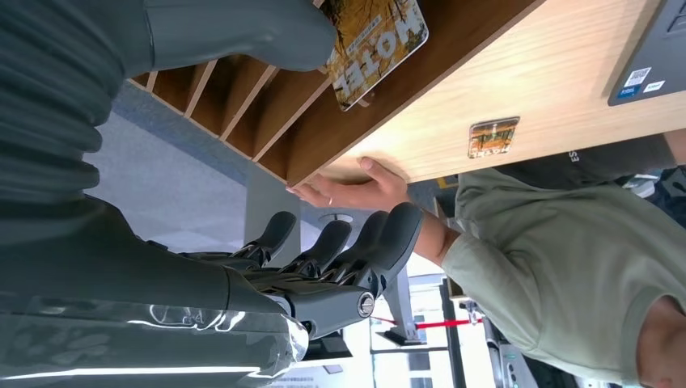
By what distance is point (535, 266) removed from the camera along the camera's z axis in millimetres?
688

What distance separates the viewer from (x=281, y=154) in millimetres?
258

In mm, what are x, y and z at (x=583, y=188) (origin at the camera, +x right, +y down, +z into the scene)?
(510, -21, 728)

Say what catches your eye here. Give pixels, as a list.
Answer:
- card (376, 44)

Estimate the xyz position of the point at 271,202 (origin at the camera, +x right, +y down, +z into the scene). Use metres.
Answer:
(-0.282, 0.016, 1.398)

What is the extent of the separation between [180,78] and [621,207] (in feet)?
2.68

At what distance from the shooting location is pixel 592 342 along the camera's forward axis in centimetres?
61.5

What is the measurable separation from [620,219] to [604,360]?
0.27 metres

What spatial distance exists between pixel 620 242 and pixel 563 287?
136 mm

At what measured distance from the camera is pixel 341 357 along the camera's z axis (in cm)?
112.6

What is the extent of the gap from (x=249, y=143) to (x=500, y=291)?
0.57m

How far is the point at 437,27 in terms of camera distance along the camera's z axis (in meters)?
0.16

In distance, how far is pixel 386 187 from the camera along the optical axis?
51.9 cm

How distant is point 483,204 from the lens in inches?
33.01

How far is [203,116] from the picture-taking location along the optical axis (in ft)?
0.74
